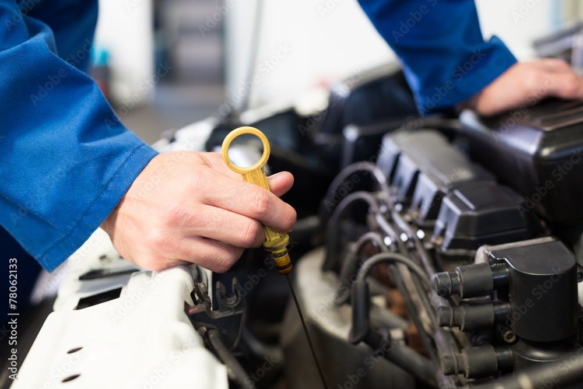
Prompt: Let me know the depth of the yellow dipstick handle.
a: 14.5 in b: 8.5 in c: 5.0 in
Response: a

Prompt: Looking at this photo, what's the depth of the spot at <562, 138>?
a: 17.5 in b: 32.9 in
Response: a

Prompt: In the actual world, the yellow dipstick handle at <260, 180> is how far from the spot at <551, 322>?
a: 11.6 in b: 18.1 in c: 4.7 in d: 7.4 in
Response: d

Prompt: Please determine how far apart the spot at <54, 241> and the spot at <104, 214> are.
a: 5.4 in b: 1.6 in c: 10.1 in d: 2.9 in
Response: b

Prompt: So how far away from us is the spot at <104, 214> in this picture?
a: 15.4 in b: 7.5 in c: 31.3 in d: 3.7 in
Response: a

Prompt: What's the depth of the spot at <551, 322> in this frame?
a: 14.5 in b: 9.3 in
Response: a

Prompt: Please tell me the depth of the spot at <54, 241> as seen from the camera.
a: 15.8 in b: 66.3 in c: 32.3 in d: 135.7 in
Response: a

